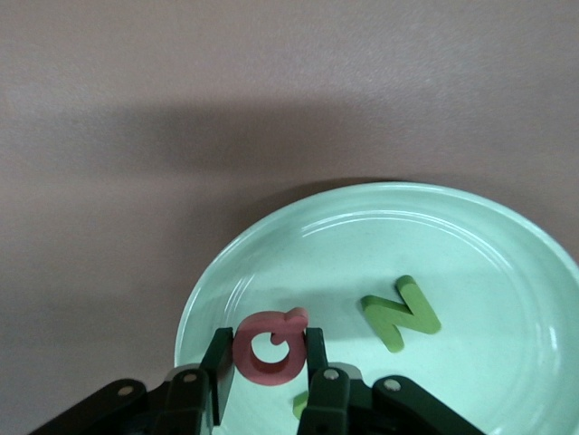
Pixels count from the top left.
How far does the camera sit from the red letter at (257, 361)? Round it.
~15 cm.
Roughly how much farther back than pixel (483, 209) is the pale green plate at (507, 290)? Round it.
~3 cm.
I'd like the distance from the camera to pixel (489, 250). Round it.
~16 cm.
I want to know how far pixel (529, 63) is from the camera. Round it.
~14 cm.
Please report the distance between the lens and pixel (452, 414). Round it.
~9 cm.
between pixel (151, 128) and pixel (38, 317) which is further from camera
Pixel (38, 317).
